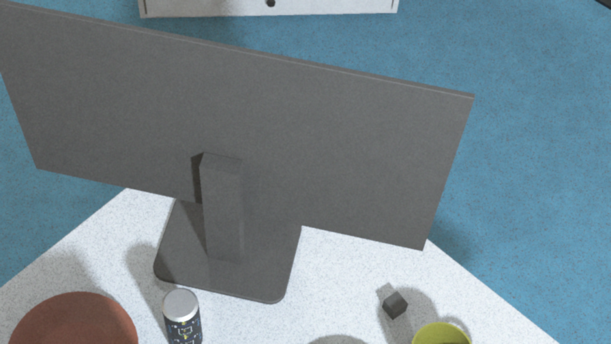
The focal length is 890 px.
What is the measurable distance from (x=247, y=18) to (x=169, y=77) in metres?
1.678

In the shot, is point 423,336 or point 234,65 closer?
point 234,65

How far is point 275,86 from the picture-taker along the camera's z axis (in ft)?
3.570

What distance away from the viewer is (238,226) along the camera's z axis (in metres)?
1.348

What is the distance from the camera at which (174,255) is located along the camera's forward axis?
145.6 cm

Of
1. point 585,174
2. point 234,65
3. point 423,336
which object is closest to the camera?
point 234,65

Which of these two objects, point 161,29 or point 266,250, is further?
point 161,29

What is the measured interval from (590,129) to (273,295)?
4.902ft

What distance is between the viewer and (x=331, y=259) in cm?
147.7

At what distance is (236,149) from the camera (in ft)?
4.009

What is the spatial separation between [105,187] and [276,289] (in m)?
1.101

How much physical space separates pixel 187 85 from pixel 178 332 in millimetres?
386

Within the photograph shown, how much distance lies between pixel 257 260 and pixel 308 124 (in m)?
0.388

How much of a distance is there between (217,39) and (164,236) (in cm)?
133.4

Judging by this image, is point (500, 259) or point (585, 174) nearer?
point (500, 259)

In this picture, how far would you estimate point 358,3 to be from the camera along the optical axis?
273.8 cm

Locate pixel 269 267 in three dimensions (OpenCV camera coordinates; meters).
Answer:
(-0.059, 0.155, 1.453)

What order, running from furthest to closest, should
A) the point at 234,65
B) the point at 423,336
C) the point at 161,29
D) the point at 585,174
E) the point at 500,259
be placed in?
the point at 161,29
the point at 585,174
the point at 500,259
the point at 423,336
the point at 234,65

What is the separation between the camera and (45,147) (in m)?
1.328

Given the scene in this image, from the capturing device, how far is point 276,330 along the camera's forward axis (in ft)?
4.610

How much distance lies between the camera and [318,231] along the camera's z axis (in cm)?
150.4

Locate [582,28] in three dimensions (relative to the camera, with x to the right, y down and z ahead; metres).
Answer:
(0.867, -0.450, 2.804)

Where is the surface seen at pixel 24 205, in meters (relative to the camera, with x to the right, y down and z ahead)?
(-0.742, 0.089, 2.364)
